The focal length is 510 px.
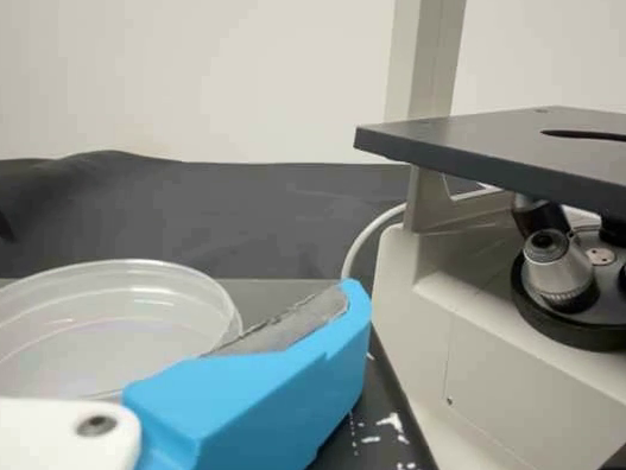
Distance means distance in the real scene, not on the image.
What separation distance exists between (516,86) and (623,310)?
2.607ft

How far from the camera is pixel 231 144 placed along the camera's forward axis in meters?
0.974

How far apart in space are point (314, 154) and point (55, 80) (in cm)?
49.7

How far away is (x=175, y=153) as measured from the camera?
0.964 metres

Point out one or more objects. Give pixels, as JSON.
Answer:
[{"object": "dish", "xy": [84, 319]}]

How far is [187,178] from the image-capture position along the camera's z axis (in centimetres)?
69.4

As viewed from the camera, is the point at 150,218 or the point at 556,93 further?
the point at 556,93

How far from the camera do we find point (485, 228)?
0.301m

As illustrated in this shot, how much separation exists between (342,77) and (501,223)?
69.5 centimetres

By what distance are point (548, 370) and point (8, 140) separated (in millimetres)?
1047

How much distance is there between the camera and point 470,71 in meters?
0.923

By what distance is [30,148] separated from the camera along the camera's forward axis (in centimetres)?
99.1

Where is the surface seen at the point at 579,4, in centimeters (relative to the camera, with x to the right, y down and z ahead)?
(43.0, -37.5, 87.3)

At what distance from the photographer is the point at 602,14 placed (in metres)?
0.878

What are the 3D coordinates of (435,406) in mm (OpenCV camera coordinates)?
(70, 99, 304)

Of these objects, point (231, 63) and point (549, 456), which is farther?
point (231, 63)

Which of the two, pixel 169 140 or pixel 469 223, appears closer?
pixel 469 223

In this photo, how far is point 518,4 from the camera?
87.4cm
